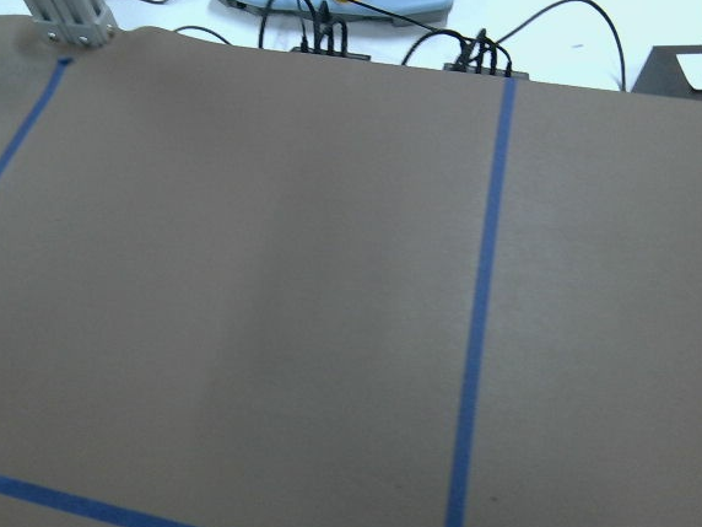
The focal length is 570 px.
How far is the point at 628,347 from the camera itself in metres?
0.371

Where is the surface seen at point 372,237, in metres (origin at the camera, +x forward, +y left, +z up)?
(0.420, -0.016, 0.019)

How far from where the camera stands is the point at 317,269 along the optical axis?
1.340ft

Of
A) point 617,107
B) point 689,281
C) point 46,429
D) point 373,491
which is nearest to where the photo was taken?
point 373,491

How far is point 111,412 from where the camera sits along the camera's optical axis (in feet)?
1.187

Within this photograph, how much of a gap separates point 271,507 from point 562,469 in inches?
6.77

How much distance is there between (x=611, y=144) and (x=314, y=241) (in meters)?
0.250

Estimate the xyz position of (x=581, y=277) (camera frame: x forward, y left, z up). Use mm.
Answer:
(397, -160, -9)

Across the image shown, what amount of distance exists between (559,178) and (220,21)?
1.569 feet

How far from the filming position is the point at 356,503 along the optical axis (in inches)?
12.94

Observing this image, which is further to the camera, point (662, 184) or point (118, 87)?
point (118, 87)

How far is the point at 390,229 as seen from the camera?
42.3cm

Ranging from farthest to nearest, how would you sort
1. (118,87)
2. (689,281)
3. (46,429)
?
(118,87), (689,281), (46,429)

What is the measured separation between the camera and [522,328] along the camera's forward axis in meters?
0.380

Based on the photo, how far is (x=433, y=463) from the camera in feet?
1.109

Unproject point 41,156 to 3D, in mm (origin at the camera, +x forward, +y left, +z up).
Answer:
(472, 260, 89)

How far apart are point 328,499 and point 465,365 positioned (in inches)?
4.70

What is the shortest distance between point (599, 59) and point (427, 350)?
45.3 cm

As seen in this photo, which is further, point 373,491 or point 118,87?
point 118,87

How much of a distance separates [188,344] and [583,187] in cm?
31.3

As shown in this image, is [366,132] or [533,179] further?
[366,132]

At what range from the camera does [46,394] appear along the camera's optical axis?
1.211 feet

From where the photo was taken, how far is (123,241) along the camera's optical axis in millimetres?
427
